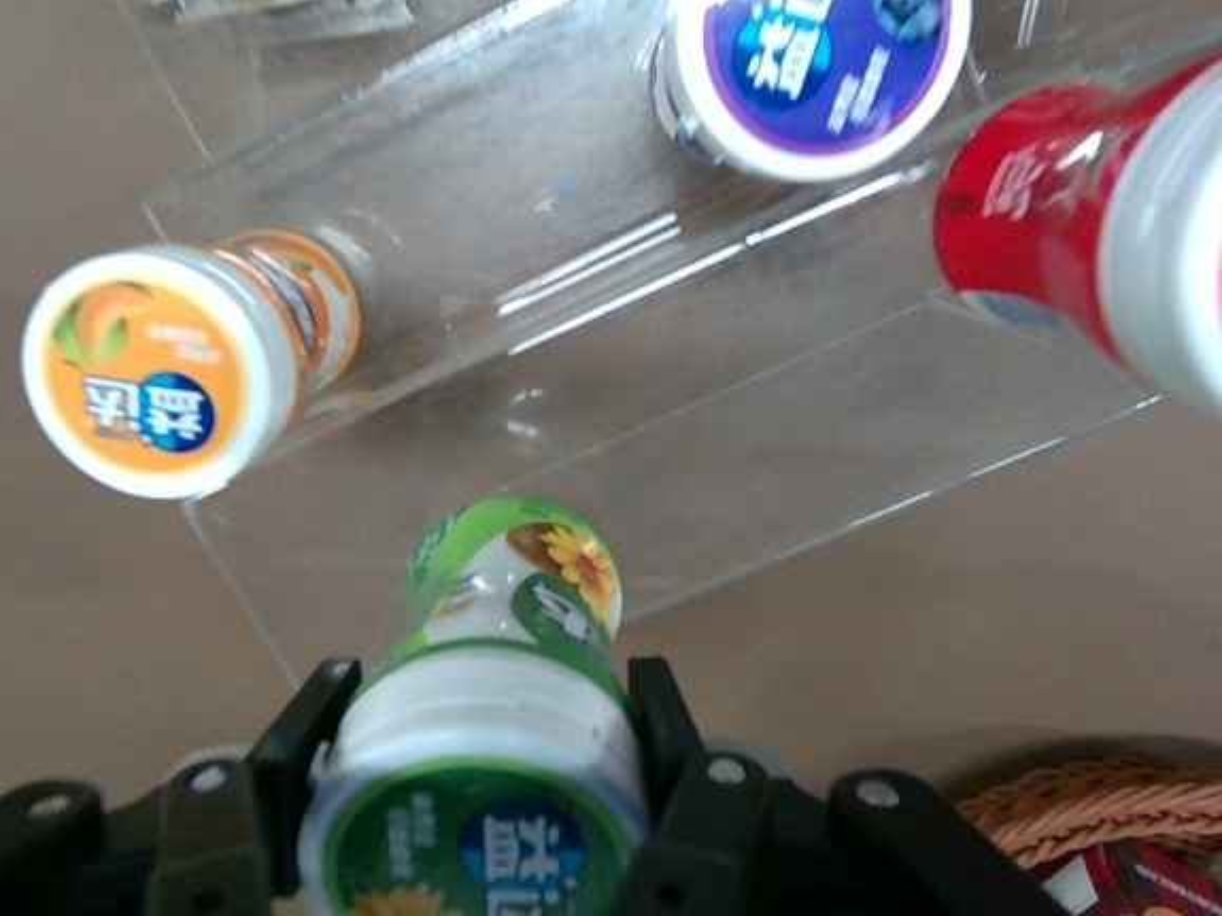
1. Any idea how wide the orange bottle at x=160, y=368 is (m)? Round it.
0.05m
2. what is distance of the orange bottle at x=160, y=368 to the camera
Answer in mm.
172mm
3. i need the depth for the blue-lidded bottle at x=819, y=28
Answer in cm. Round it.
15cm
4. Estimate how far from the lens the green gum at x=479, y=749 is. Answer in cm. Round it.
11cm
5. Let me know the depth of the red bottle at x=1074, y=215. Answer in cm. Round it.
12cm
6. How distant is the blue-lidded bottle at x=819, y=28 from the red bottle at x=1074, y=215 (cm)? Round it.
6cm
